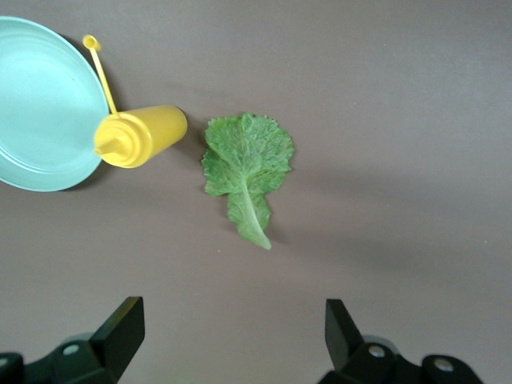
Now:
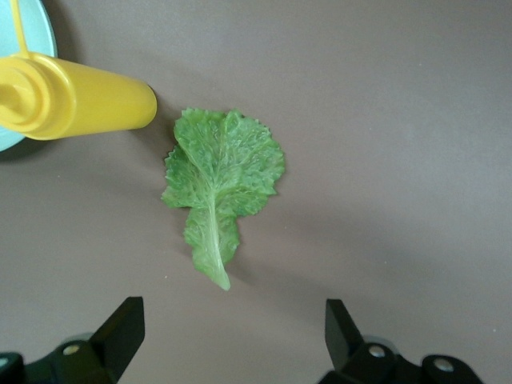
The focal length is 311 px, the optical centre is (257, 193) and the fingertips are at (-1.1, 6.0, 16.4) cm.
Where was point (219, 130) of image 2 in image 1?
[238, 130]
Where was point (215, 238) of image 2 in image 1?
[252, 212]
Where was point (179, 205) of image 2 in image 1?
[220, 193]
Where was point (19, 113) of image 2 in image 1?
[123, 154]
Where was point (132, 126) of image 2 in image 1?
[174, 141]
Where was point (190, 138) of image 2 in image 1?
[219, 141]
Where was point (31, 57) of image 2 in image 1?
[119, 116]
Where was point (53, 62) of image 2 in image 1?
[132, 116]
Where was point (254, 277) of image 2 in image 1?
[288, 236]
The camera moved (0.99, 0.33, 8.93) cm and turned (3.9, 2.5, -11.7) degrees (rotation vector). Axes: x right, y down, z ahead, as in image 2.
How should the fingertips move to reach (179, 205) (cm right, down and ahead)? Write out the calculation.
Match in image 1: (220, 193)
Lens distortion: small
Corrected for the turn = (220, 193) rotated by (-3.9, -2.5, 11.7) degrees = (205, 205)
Shift in x = 205 − 179 = 26 px
Pixels from centre = 205 − 257 = -52 px
Depth = (focal length × move right − pixels from centre × move ahead) ÷ shift = (311 × 0.99 − (-52) × 8.93) ÷ 26 = (307.89 − (-464.36)) ÷ 26 = 772.25 ÷ 26 = 29.7 cm
Right of the camera = (x − centre x) × depth ÷ focal length = (179 − 257) × 29.7 ÷ 311 = -7.4 cm
Down from the camera = (y − centre y) × depth ÷ focal length = (205 − 193) × 29.7 ÷ 311 = 1.1 cm
Offset = (right, down, depth) − fingertips = (-7.4, 1.1, 29.7) − (-1.1, 6.0, 16.4) = (-6.3, -4.9, 13.3) cm
Between the fingers? no
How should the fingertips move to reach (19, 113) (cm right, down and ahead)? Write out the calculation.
Match in image 1: (123, 154)
Lens distortion: small
Corrected for the turn = (123, 154) rotated by (-3.9, -2.5, 11.7) degrees = (117, 147)
Shift in x = 117 − 19 = 98 px
Pixels from centre = 117 − 257 = -140 px
Depth = (focal length × move right − pixels from centre × move ahead) ÷ shift = (311 × 0.99 − (-140) × 8.93) ÷ 98 = (307.89 − (-1250.2)) ÷ 98 = 1558.09 ÷ 98 = 15.9 cm
Right of the camera ≈ -12.4 cm
Down from the camera ≈ -4.2 cm
Offset = (right, down, depth) − fingertips = (-12.4, -4.2, 15.9) − (-1.1, 6.0, 16.4) = (-11.3, -10.2, -0.5) cm
Between the fingers? no
